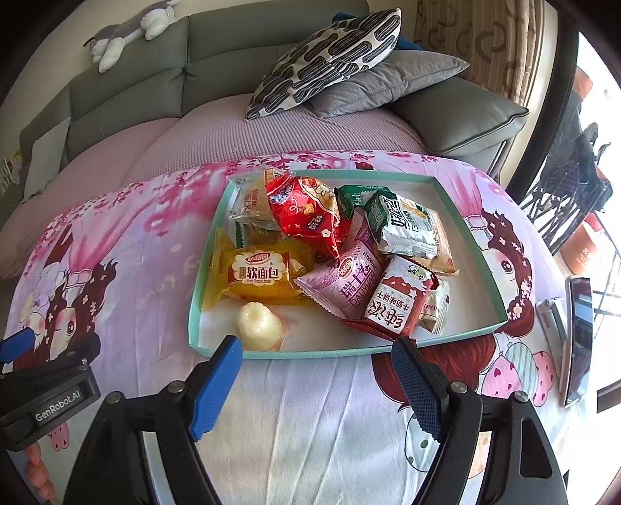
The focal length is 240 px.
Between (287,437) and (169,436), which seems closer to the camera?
(169,436)

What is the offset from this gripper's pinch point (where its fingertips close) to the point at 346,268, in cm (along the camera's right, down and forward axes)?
(2.3, -4.1, 5.7)

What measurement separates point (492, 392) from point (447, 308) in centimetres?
10.0

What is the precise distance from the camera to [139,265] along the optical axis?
24.3 centimetres

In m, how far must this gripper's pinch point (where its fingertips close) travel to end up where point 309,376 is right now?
0.070

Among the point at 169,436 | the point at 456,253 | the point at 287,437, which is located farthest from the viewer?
the point at 456,253

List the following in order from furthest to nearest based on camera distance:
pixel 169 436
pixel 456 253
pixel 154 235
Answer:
pixel 154 235
pixel 456 253
pixel 169 436

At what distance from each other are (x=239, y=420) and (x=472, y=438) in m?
0.169

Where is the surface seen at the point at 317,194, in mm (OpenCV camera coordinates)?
(2, -60, 175)

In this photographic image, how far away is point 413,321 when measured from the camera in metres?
0.165

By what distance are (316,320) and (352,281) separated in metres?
0.049

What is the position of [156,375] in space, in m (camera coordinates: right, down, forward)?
(-0.148, 0.095, 0.173)

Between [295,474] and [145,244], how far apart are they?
0.316 meters

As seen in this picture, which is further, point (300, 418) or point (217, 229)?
point (217, 229)

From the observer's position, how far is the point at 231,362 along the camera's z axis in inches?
3.84

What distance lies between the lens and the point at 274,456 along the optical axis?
0.143 metres

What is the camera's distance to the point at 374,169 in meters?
0.342

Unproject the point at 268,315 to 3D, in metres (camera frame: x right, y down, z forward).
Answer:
(-0.035, 0.031, 0.176)

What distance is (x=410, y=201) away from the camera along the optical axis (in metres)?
0.213

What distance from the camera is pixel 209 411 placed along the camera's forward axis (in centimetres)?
7.0

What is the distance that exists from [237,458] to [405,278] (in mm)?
198

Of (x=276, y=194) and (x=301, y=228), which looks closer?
(x=276, y=194)

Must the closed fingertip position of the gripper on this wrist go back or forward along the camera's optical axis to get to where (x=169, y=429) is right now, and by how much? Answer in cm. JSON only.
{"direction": "back", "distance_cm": 7.9}

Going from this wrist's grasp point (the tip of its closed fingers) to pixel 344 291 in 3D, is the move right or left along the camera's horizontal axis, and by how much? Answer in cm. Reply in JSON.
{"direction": "right", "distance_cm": 2.2}

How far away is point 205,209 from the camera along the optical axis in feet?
0.973

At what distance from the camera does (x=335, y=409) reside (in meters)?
0.166

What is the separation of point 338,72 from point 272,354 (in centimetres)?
51.5
